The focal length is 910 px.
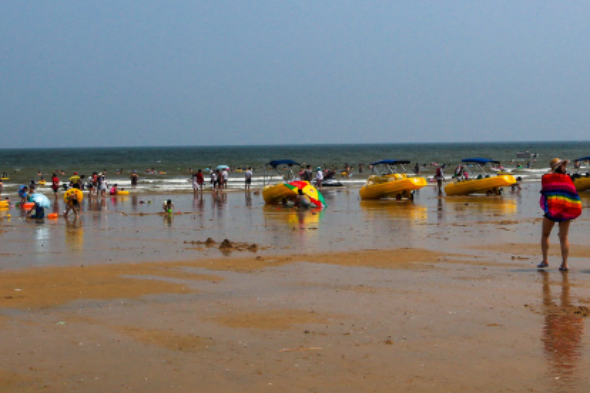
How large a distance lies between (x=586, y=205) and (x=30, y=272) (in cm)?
2273

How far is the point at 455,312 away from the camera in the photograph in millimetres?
11161

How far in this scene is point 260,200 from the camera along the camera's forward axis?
136 ft

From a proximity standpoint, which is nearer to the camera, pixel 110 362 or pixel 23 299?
pixel 110 362

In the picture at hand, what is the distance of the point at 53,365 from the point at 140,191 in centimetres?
4372

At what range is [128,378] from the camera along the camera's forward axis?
8113 millimetres

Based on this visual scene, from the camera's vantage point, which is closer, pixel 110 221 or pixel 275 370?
pixel 275 370

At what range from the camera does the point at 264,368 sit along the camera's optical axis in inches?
332

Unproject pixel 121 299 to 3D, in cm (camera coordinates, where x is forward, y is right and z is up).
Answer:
(1277, -241, -144)

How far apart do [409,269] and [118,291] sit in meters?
4.99

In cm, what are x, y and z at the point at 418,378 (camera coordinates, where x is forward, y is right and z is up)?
(797, 106, -156)

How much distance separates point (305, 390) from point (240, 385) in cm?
59

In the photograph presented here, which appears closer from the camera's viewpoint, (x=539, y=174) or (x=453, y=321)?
(x=453, y=321)

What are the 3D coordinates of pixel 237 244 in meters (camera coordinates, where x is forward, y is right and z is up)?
(21.14, -1.34, -1.10)

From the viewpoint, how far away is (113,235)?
24.5 metres

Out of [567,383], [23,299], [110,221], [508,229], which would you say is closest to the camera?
[567,383]

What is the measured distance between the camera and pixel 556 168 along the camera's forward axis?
14.7 metres

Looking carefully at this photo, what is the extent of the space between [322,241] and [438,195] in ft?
69.5

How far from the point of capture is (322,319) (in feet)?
35.8

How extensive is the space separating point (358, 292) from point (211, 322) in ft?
9.56

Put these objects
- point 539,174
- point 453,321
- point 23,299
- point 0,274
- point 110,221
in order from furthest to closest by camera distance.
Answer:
point 539,174 → point 110,221 → point 0,274 → point 23,299 → point 453,321

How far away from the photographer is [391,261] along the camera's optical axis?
1705 cm

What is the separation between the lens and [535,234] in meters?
21.9
